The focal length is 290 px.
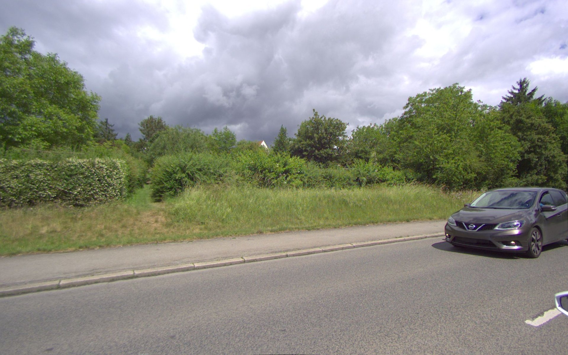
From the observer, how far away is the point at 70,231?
8.43 metres

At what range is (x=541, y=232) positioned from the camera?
6.67 metres

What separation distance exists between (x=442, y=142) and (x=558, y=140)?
17887mm

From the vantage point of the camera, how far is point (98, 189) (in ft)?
32.9

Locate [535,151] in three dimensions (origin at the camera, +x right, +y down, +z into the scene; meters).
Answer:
(22.57, -2.47, 26.42)

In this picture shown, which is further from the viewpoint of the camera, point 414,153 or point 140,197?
point 414,153

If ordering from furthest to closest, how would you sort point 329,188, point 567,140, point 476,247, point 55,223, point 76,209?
point 567,140 > point 329,188 > point 76,209 > point 55,223 > point 476,247

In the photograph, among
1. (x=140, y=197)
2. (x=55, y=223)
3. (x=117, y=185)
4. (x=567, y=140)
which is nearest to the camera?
(x=55, y=223)

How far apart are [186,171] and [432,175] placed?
54.5ft

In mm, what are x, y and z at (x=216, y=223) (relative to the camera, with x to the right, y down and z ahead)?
(-2449, 1461, 10169)

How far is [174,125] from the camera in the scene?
28.1 m

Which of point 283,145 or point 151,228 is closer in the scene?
point 151,228

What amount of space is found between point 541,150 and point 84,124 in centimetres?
3450

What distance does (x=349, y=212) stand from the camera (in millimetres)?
13480

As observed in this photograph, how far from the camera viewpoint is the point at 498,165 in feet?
86.2

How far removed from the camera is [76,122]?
44.1ft

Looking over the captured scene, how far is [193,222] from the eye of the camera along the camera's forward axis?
1019 centimetres

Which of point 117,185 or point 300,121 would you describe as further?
point 300,121

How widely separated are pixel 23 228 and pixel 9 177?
6.12ft

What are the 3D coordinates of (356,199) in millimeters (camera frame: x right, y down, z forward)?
(3658, 997, 15054)

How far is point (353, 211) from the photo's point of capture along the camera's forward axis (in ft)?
44.7

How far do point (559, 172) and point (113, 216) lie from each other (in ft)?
126

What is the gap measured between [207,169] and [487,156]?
22.3 meters
